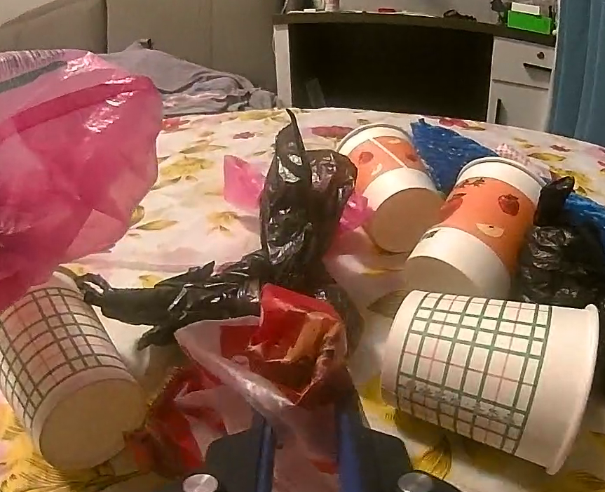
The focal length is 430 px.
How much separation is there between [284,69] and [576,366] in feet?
4.785

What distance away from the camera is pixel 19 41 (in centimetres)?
186.4

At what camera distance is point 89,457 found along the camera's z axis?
145 millimetres

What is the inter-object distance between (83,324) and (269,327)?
0.092 metres

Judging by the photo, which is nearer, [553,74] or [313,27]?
[553,74]

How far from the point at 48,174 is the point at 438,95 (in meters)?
1.547

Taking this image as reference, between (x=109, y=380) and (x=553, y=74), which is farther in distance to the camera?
(x=553, y=74)

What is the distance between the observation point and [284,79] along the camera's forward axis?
1432 millimetres

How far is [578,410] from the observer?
0.373 feet

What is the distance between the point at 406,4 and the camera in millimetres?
1680

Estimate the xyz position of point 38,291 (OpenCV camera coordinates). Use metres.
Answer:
(-0.117, 0.017, 0.166)

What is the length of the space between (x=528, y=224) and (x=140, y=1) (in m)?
2.054

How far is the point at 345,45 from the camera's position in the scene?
5.029 ft

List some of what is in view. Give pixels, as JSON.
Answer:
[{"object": "clear-and-red plastic wrapper", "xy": [294, 351]}]

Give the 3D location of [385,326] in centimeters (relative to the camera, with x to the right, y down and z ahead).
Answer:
(4.5, 4.3, 22.7)

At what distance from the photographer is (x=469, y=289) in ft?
0.630

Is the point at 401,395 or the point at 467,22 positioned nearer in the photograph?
the point at 401,395

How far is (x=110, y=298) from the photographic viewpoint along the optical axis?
190 mm
